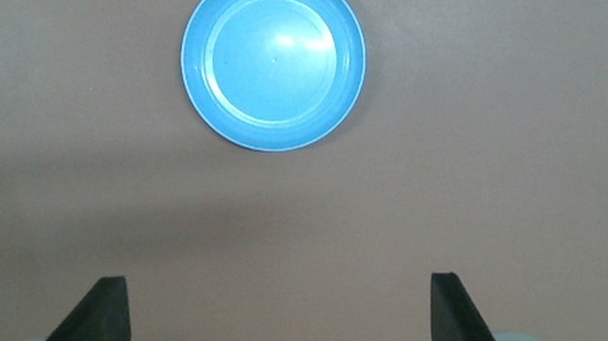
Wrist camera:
Seen from the gripper's frame, the fingertips reach the light-blue plate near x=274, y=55 by moving three centimetres left, six centimetres up and forty-one centimetres forward.
